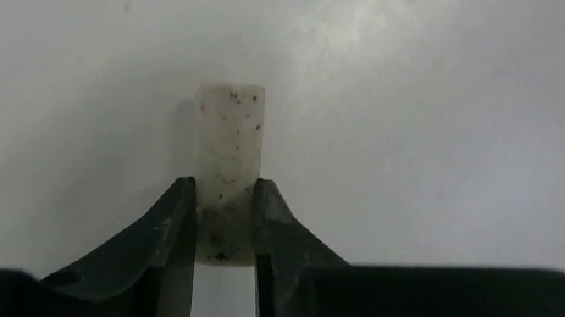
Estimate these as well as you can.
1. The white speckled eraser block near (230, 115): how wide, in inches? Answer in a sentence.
The white speckled eraser block near (230, 115) is approximately 0.7 inches in width.
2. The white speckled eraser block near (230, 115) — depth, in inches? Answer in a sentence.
The estimated depth of the white speckled eraser block near (230, 115) from the camera is 5.6 inches.
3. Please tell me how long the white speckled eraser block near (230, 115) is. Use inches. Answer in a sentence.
Judging from the image, the white speckled eraser block near (230, 115) is about 2.1 inches long.
